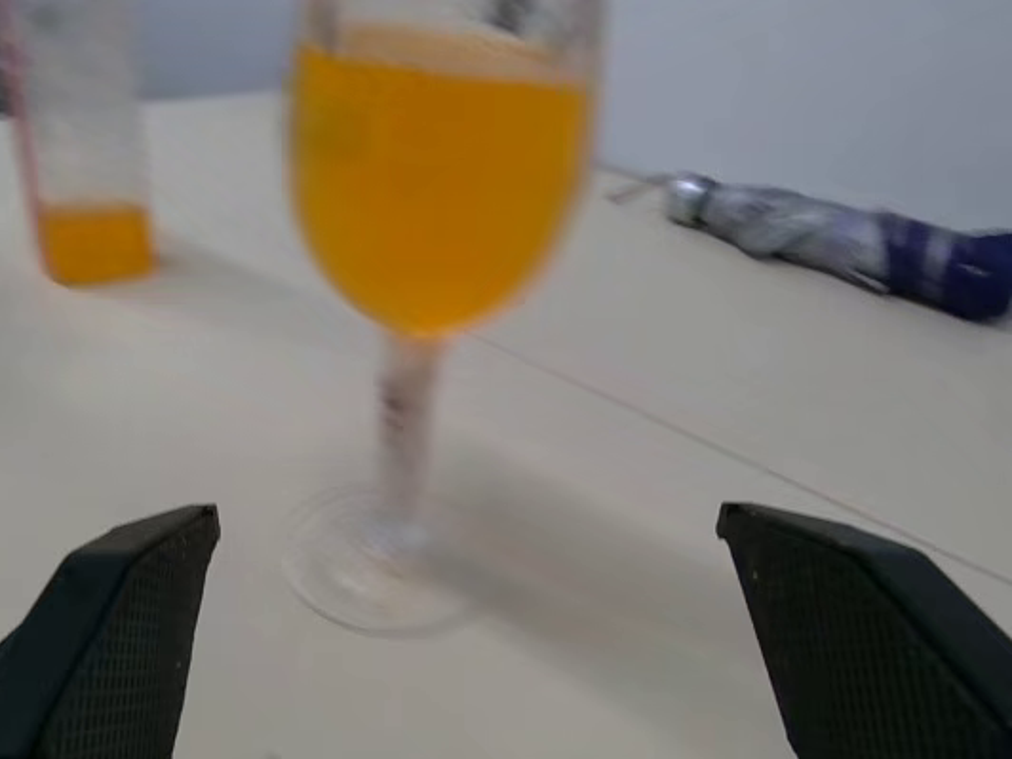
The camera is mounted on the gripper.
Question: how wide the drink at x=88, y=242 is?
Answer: 3.8 cm

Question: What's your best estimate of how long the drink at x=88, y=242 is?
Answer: 5.5 cm

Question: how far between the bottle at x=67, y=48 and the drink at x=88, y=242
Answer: 8.9 cm

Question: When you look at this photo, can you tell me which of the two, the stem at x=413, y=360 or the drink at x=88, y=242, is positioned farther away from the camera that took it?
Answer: the drink

